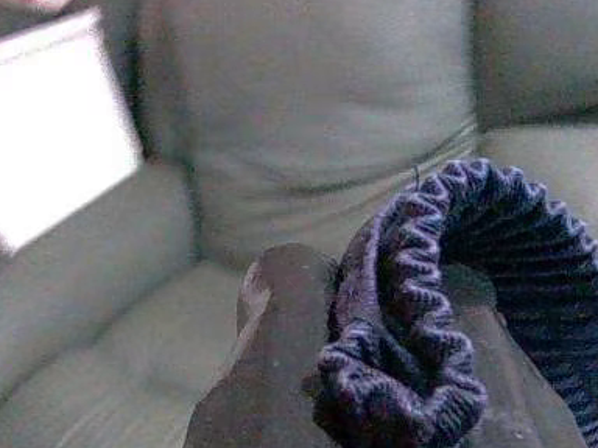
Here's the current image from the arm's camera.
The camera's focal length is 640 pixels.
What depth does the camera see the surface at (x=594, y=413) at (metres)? 0.112 m
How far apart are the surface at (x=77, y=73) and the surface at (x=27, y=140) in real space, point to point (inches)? 6.0 in
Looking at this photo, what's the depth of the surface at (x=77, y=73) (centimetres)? 104.8 cm
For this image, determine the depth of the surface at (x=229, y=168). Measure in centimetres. 101.5 cm
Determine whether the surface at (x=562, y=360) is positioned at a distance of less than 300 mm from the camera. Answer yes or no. Yes
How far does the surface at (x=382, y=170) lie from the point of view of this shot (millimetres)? 917 mm
